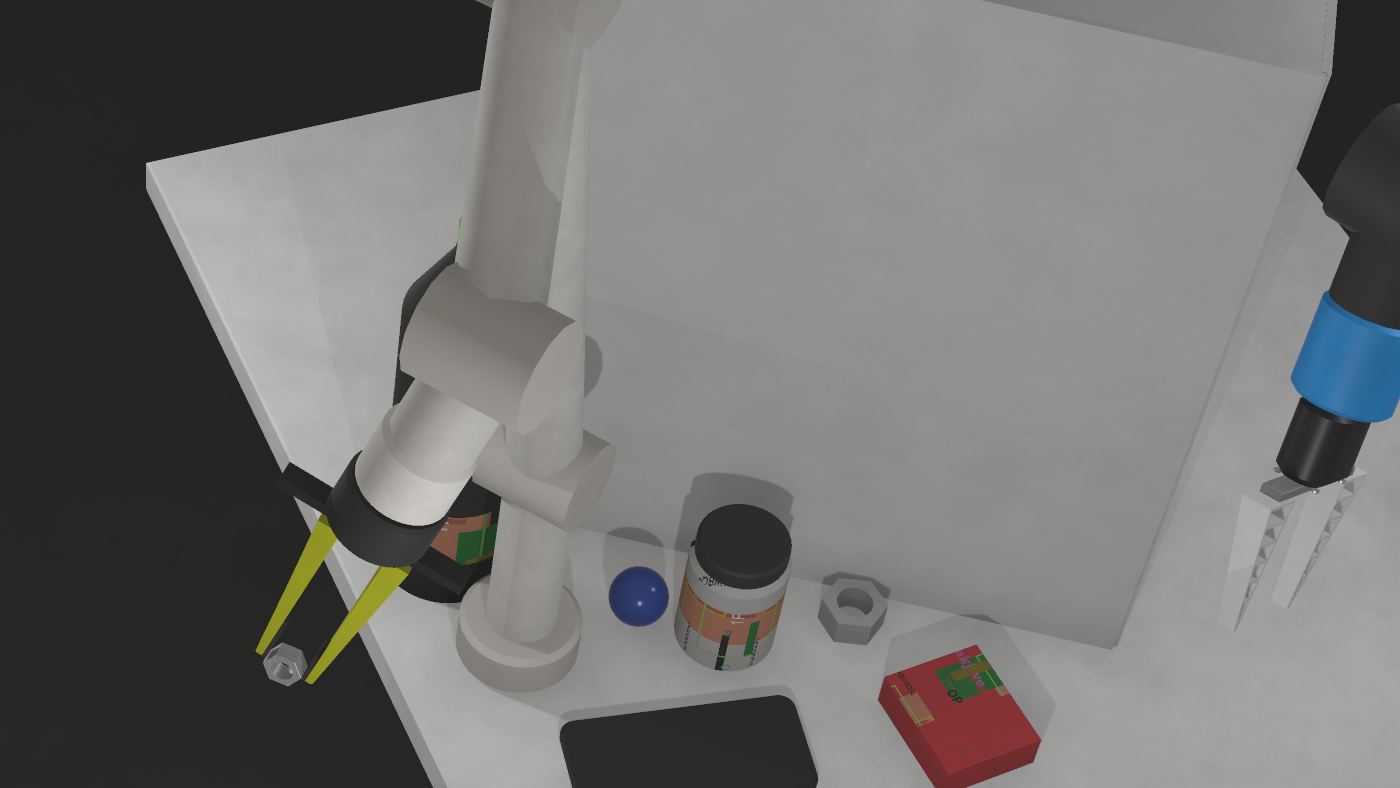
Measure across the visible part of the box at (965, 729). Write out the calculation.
Real span ≈ 8.8 cm
Edge pixels: (922, 663), (995, 775)
Span in the image = √((995 − 922)² + (775 − 663)²) = 134 px
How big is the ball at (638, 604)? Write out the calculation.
Real span ≈ 3.9 cm
Edge pixels: (638, 566), (638, 626)
Span in the image = 626 − 566 = 60 px
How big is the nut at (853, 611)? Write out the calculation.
Real span ≈ 4.3 cm
Edge pixels: (820, 608), (884, 615)
Span in the image = √((884 − 820)² + (615 − 608)²) = 64 px
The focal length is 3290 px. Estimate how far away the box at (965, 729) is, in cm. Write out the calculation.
Distance from the camera = focal length × real span ÷ span in the image = 3290 × 8.8 ÷ 134 = 216.1 cm
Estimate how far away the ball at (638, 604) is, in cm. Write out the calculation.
Distance from the camera = focal length × real span ÷ span in the image = 3290 × 3.9 ÷ 60 = 213.8 cm
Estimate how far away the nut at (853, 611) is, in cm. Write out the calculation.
Distance from the camera = focal length × real span ÷ span in the image = 3290 × 4.3 ÷ 64 = 221.0 cm
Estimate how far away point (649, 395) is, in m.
2.108
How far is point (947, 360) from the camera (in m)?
2.035
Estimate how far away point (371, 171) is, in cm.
241.5
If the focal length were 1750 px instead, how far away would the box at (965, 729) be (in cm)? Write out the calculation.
Distance from the camera = focal length × real span ÷ span in the image = 1750 × 8.8 ÷ 134 = 114.9 cm
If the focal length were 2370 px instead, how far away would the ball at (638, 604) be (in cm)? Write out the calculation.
Distance from the camera = focal length × real span ÷ span in the image = 2370 × 3.9 ÷ 60 = 154.1 cm
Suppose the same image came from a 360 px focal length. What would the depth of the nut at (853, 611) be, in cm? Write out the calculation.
Distance from the camera = focal length × real span ÷ span in the image = 360 × 4.3 ÷ 64 = 24.2 cm
